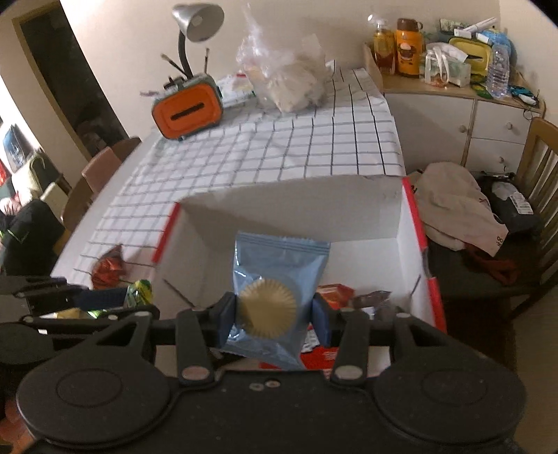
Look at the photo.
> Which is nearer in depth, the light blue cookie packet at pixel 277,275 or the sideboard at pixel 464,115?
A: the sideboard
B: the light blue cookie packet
B
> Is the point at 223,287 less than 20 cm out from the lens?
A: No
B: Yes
A
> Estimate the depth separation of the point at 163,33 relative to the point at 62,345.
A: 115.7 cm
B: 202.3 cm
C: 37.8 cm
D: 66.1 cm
D
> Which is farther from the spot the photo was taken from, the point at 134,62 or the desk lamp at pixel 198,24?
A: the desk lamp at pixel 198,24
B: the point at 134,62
B
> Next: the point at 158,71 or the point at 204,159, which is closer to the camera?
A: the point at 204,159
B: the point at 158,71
A
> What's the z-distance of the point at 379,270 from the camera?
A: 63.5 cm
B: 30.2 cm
B
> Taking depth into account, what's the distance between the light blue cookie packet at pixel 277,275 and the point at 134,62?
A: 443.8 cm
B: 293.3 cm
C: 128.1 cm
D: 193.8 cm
C
